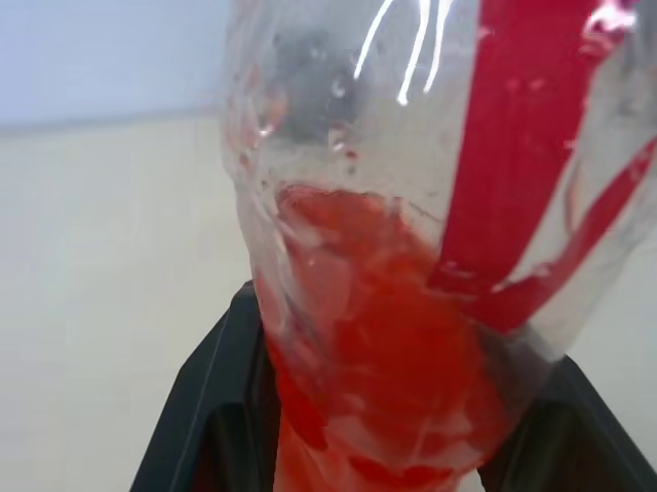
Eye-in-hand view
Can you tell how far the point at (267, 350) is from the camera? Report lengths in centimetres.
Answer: 6.9 cm.
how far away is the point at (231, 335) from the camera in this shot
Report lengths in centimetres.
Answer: 6.9 cm.
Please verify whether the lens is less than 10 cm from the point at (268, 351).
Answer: Yes.
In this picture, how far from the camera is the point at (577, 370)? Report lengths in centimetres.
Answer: 7.3 cm.
